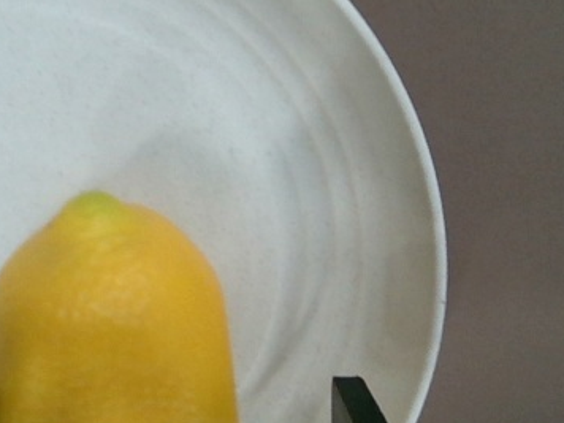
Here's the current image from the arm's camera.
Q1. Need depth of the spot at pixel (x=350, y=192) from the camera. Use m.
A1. 0.168m

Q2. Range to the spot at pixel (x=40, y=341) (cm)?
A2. 13.4cm

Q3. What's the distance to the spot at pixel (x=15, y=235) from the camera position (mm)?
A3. 166mm

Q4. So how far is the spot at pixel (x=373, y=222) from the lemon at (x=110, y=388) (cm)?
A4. 7.9cm

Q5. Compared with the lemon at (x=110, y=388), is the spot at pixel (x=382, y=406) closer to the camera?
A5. no

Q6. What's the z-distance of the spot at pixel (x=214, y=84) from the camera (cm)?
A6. 16.1cm

